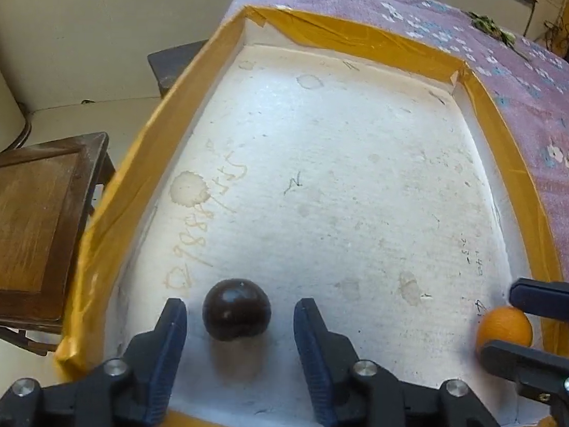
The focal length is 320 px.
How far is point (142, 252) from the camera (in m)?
0.152
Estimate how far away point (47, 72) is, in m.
1.356
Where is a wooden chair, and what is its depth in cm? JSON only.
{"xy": [10, 219], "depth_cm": 53.4}
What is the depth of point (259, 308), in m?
0.117
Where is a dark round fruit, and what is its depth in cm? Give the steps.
Position in the image: (237, 310)
Opposite edges: (202, 315), (269, 302)
Span in pixels = √((269 − 202)² + (315 − 302)²) = 68 px
Actual span ≈ 2.6 cm
Depth = focal length × actual span / span in pixels = 320 × 2.6 / 68 = 12.2 cm
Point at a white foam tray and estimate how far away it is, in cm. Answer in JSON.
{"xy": [347, 178], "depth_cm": 18.2}
